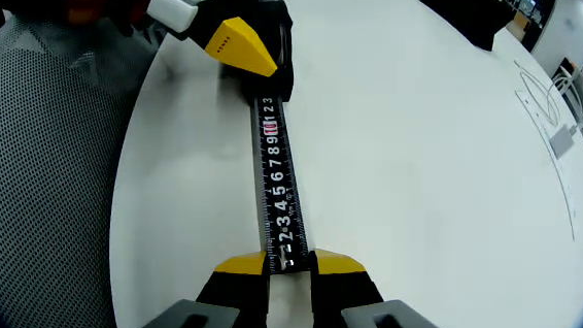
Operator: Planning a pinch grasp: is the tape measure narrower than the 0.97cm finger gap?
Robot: no
